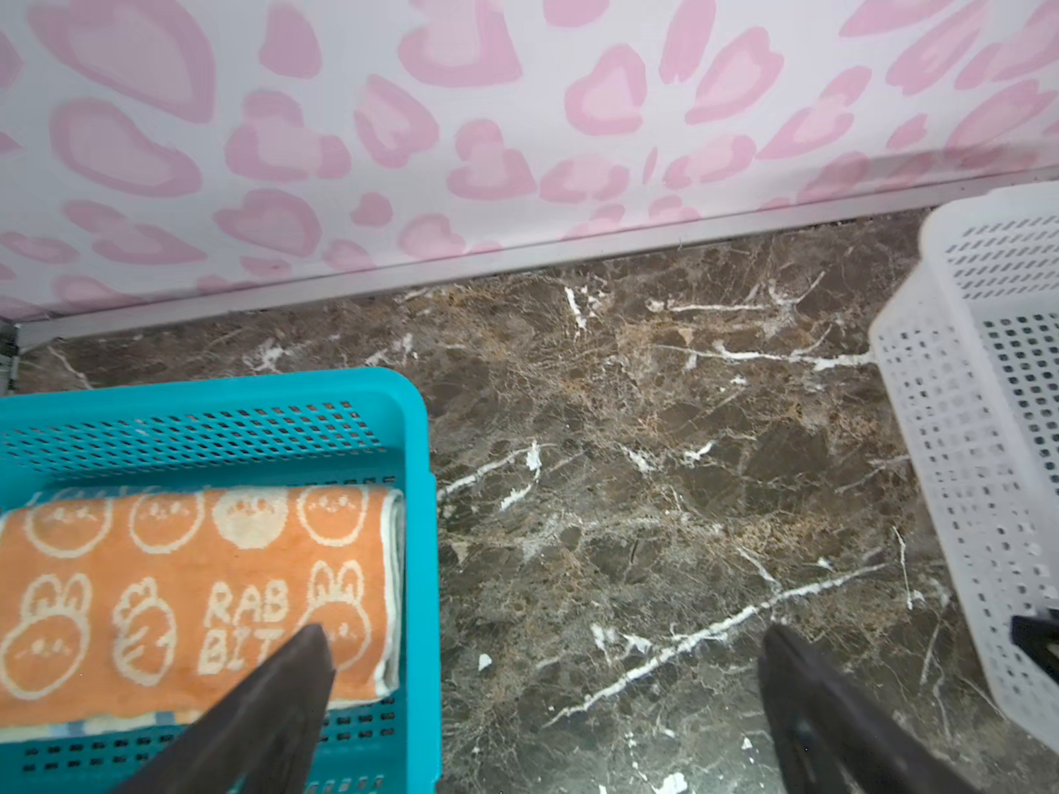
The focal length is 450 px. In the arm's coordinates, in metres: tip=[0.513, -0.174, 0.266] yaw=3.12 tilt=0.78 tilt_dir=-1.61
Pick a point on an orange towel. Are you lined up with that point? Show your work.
Orange towel: pixel (143, 593)
Going straight down, the gripper lands at: (531, 580)
Error right in the image ≈ -0.249 m
Error up in the image ≈ -0.003 m
Image right, in the arm's axes = (cos(yaw), sin(yaw)) = (cos(3.12), sin(3.12)) = (-1.000, 0.022)
Image up, in the arm's axes = (-sin(yaw), cos(yaw)) = (-0.022, -1.000)
Move = error right * image right + error up * image up = -0.249 * (-1.000, 0.022) + (-0.003) * (-0.022, -1.000) = (0.249, -0.002) m
Goal = tip + move = (0.513, -0.174) + (0.249, -0.002) = (0.762, -0.176) m
Distance to move = sqrt(0.249^2 + (-0.002)^2) = 0.249 m
Lined up (within 0.02 m)? 0.249 >= 0.02, so no
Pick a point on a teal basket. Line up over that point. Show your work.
Teal basket: pixel (312, 428)
Going straight down, the gripper lands at: (531, 580)
Error right in the image ≈ -0.150 m
Error up in the image ≈ 0.096 m
Image right, in the arm's axes = (cos(yaw), sin(yaw)) = (cos(3.12), sin(3.12)) = (-1.000, 0.022)
Image up, in the arm's axes = (-sin(yaw), cos(yaw)) = (-0.022, -1.000)
Move = error right * image right + error up * image up = -0.150 * (-1.000, 0.022) + 0.096 * (-0.022, -1.000) = (0.148, -0.099) m
Goal = tip + move = (0.513, -0.174) + (0.148, -0.099) = (0.661, -0.273) m
Distance to move = sqrt(0.148^2 + (-0.099)^2) = 0.178 m
Lined up already (within 0.02 m)? 0.178 >= 0.02, so no
